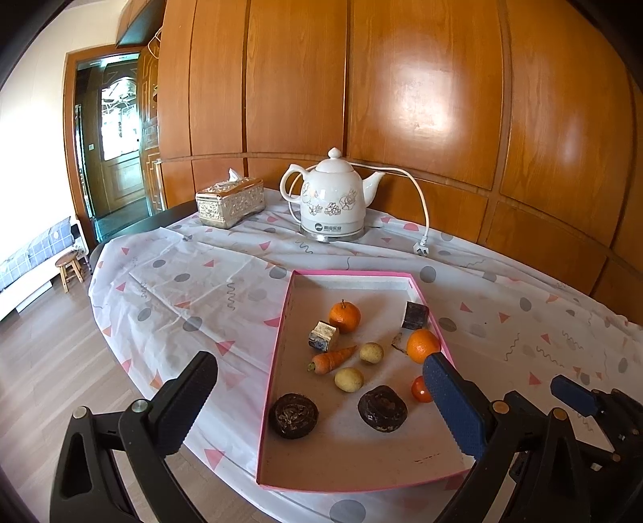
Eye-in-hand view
range to the pink-rimmed tray @ (353, 278) (inches) = 15
viewer distance to the surface at (341, 147) (inches) = 23
the surface at (295, 279) range from camera (inches) = 15
nearer to lens (the surface at (448, 357) / the surface at (444, 456)) = surface at (444, 456)
the surface at (318, 385) depth (inches) = 10
the surface at (288, 197) depth (inches) = 22
